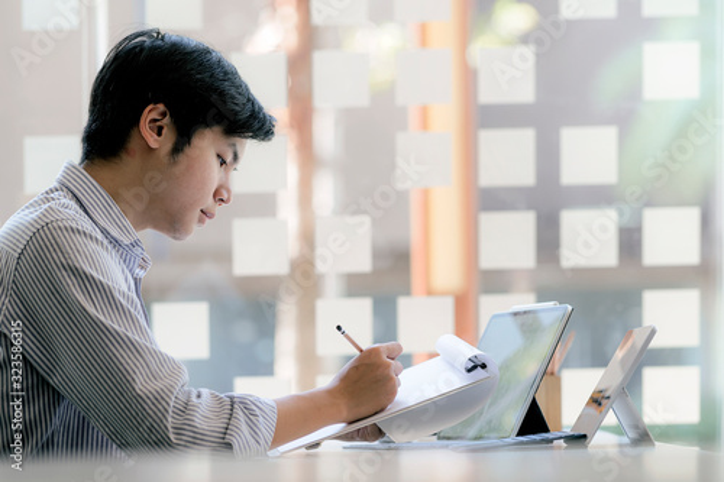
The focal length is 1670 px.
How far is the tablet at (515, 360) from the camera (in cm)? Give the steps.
Edges: (437, 439), (572, 308)
True size: about 26.6 cm
Size in the image = sqrt((572 - 437)^2 + (439 - 308)^2) = 188 px
Distance from the camera = focal length * true size / size in the image = 1670 * 26.6 / 188 = 236.3 cm
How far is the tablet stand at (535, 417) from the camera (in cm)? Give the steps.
Edges: (533, 397), (533, 435)
True size: about 5.3 cm
Size in the image = 435 - 397 = 38 px
Distance from the camera = focal length * true size / size in the image = 1670 * 5.3 / 38 = 232.9 cm
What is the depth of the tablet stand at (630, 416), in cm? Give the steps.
Edges: (622, 389), (652, 444)
True size: about 8.7 cm
Size in the image = sqrt((652 - 622)^2 + (444 - 389)^2) = 63 px
Distance from the camera = focal length * true size / size in the image = 1670 * 8.7 / 63 = 230.6 cm
